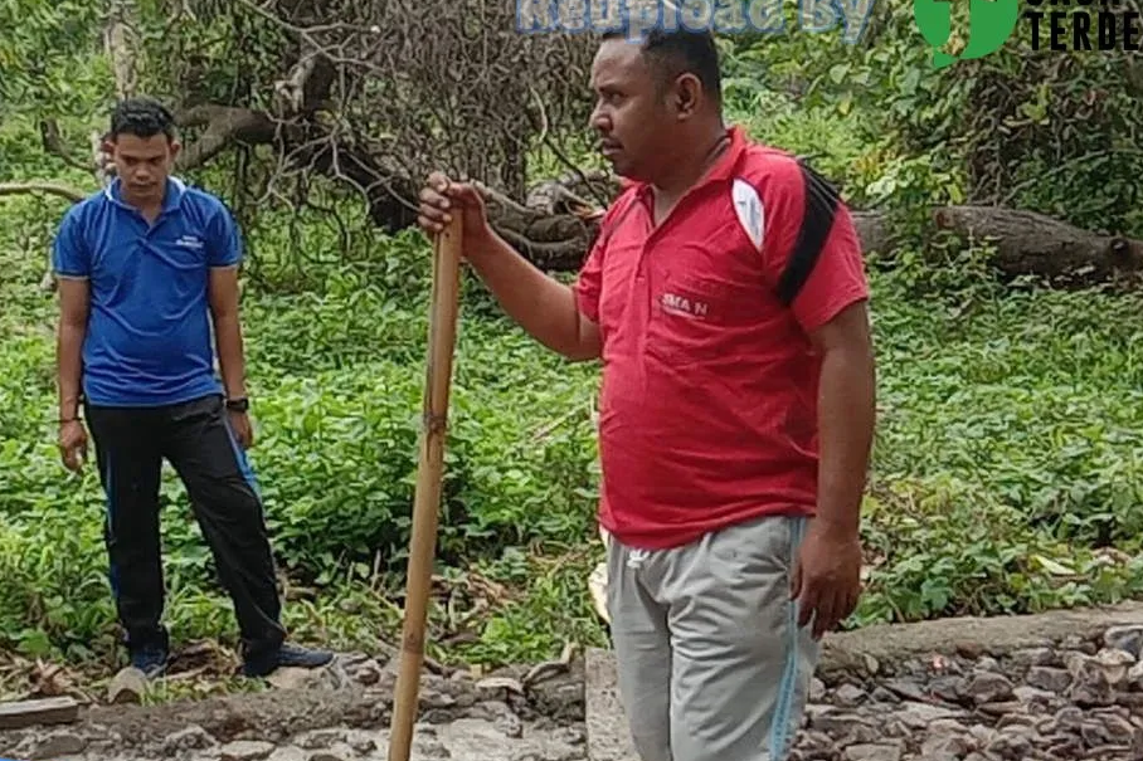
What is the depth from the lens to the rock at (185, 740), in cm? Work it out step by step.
Edge pixels: (161, 749), (215, 738)
Actual size across the view ≈ 9.7 cm
Size in the image = √((215 - 161)² + (749 - 738)²) = 55 px
Focal length ≈ 1910 px
Distance from the camera = focal length · actual size / size in the image = 1910 · 9.7 / 55 = 336.9 cm
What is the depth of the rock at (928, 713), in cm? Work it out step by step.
Edge pixels: (894, 714), (963, 713)
Actual size across the view ≈ 12.0 cm
Size in the image = √((963 - 894)² + (714 - 713)²) = 69 px
Distance from the camera = focal length · actual size / size in the image = 1910 · 12.0 / 69 = 332.2 cm
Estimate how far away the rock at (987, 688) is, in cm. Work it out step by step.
Edge pixels: (966, 690), (1013, 685)
Actual size across the view ≈ 8.4 cm
Size in the image = √((1013 - 966)² + (690 - 685)²) = 47 px
Distance from the camera = focal length · actual size / size in the image = 1910 · 8.4 / 47 = 341.4 cm
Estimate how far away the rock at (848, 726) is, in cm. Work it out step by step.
Edge pixels: (807, 716), (881, 737)
Actual size across the view ≈ 13.2 cm
Size in the image = √((881 - 807)² + (737 - 716)²) = 77 px
Distance from the camera = focal length · actual size / size in the image = 1910 · 13.2 / 77 = 327.4 cm
